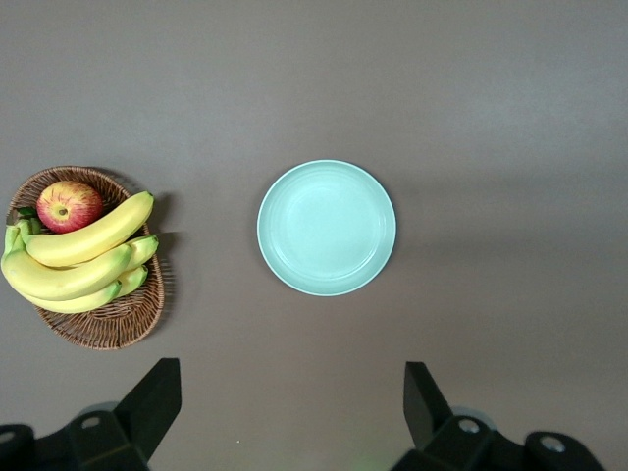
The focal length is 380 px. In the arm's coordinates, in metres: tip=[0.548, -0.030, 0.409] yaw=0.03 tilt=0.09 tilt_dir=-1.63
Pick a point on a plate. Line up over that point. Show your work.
Plate: at (326, 228)
Going straight down, the gripper lands at: (312, 233)
Error right in the picture ≈ 0.021 m
Error up in the picture ≈ 0.007 m
Picture right, in the arm's axes = (cos(yaw), sin(yaw)) = (cos(0.03), sin(0.03)) = (1.000, 0.030)
Picture up, in the arm's axes = (-sin(yaw), cos(yaw)) = (-0.030, 1.000)
Move = error right * picture right + error up * picture up = 0.021 * (1.000, 0.030) + 0.007 * (-0.030, 1.000) = (0.021, 0.008) m
Goal = tip + move = (0.548, -0.030) + (0.021, 0.008) = (0.569, -0.022) m
Length of the move = sqrt(0.021^2 + 0.008^2) = 0.022 m
Lined up to begin with (within 0.02 m)? 0.022 >= 0.02, so no
